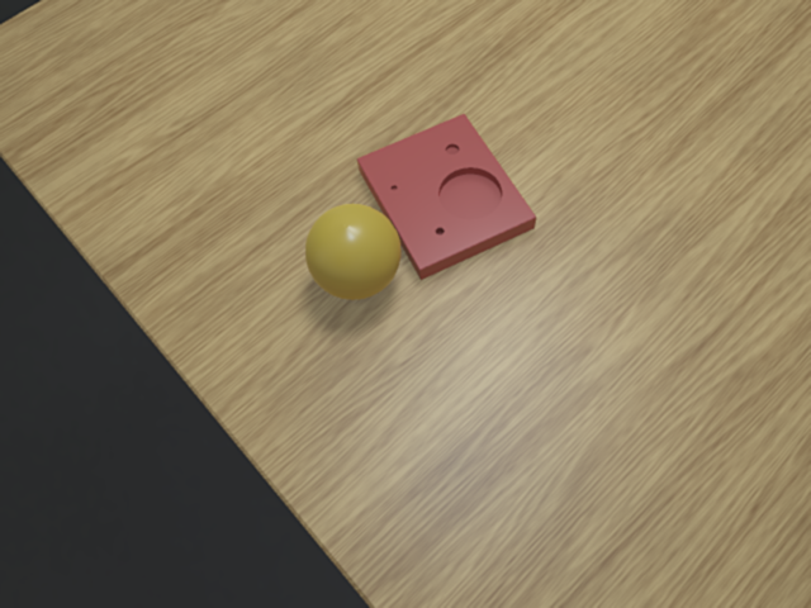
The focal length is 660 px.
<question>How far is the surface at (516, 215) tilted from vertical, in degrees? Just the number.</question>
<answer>90</answer>
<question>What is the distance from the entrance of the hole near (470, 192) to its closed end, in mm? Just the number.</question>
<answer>7</answer>
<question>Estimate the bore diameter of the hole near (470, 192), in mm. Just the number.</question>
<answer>41</answer>
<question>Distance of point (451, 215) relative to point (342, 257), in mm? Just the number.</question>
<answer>87</answer>
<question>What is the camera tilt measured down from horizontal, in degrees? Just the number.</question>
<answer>63</answer>
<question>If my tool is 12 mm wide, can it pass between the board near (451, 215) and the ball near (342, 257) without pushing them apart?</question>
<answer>Nope.</answer>
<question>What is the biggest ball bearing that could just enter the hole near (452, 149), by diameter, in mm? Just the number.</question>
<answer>9</answer>
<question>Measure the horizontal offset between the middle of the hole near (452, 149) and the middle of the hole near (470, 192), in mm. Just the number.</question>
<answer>37</answer>
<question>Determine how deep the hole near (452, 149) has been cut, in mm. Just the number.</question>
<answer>4</answer>
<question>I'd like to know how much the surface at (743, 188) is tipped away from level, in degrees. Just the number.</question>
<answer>0</answer>
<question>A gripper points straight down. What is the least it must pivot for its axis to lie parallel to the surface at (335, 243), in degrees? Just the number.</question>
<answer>66</answer>
